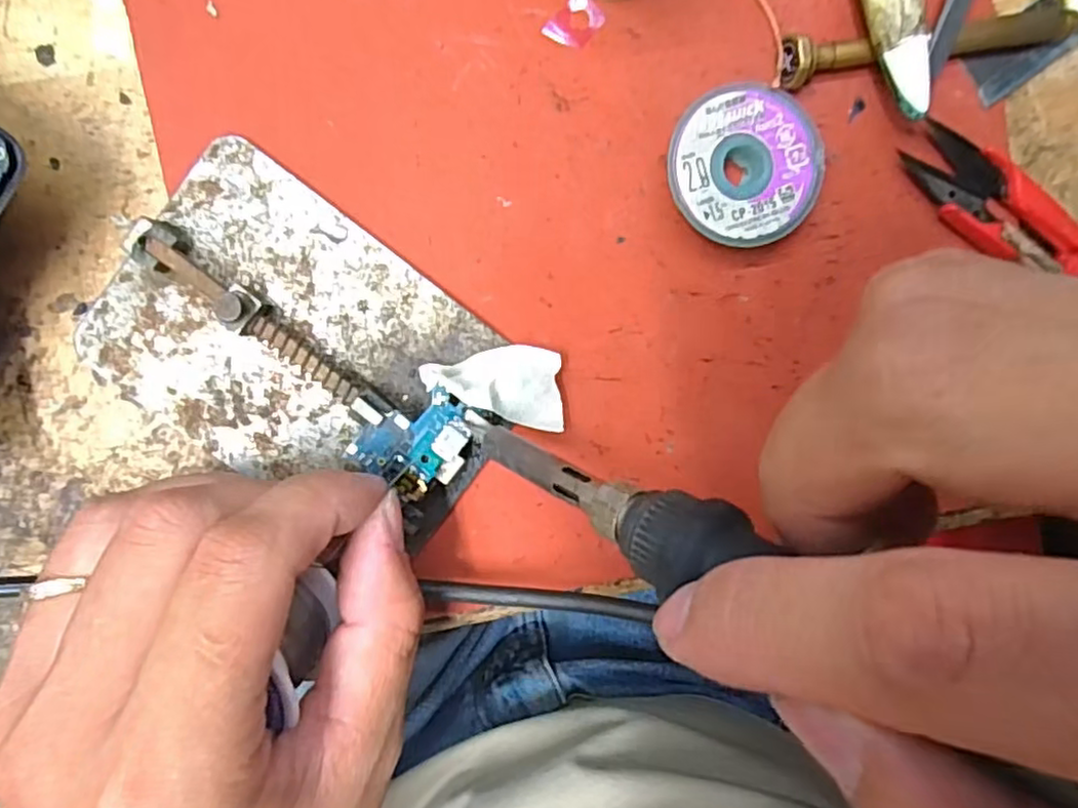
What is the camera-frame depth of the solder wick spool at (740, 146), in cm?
20.2
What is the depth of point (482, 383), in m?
0.19
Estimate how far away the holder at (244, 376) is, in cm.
19.9
